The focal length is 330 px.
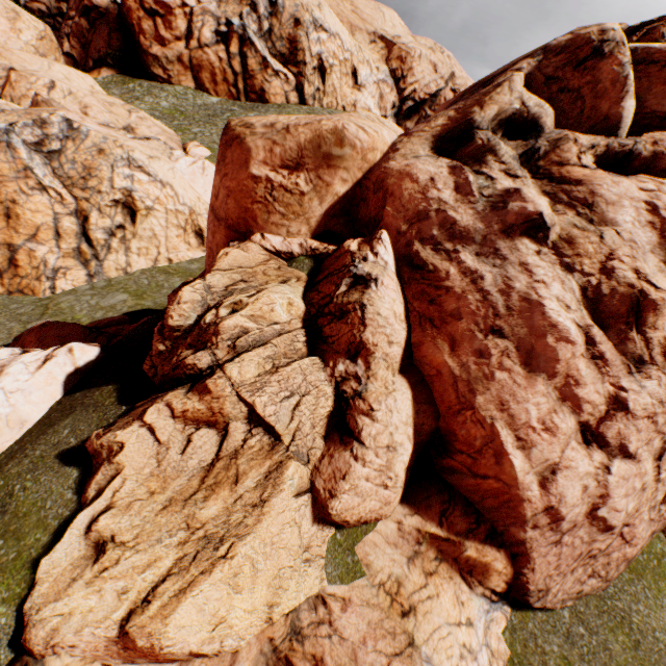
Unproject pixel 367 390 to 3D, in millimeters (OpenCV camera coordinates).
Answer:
(642, 1064, 6133)

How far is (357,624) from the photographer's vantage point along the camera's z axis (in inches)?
194

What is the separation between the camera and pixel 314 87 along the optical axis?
172ft

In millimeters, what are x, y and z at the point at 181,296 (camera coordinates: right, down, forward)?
(-2789, -680, 6133)

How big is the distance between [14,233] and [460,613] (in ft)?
73.7

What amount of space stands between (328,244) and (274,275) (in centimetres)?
148

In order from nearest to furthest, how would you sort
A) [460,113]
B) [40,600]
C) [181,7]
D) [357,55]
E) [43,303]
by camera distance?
[40,600] → [460,113] → [43,303] → [181,7] → [357,55]

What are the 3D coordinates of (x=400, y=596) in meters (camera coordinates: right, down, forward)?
(1.06, 4.16, 5.25)

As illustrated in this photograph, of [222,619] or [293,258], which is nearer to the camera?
[222,619]

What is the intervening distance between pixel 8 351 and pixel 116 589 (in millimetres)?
6191

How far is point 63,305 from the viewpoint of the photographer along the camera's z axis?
52.8ft

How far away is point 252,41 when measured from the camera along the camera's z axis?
46344 millimetres

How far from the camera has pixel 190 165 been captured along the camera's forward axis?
25.1 meters

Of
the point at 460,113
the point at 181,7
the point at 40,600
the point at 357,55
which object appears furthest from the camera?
the point at 357,55

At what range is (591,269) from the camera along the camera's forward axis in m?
5.80

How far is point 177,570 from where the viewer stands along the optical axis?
15.6 ft

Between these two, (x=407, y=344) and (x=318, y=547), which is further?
(x=407, y=344)

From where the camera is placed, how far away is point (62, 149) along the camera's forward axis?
57.4 ft

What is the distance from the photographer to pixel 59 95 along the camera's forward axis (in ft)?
90.7

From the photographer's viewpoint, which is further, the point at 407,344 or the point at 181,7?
the point at 181,7

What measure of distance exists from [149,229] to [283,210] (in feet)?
51.4

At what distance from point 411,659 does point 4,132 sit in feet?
80.7

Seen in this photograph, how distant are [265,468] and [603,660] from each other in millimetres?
6280
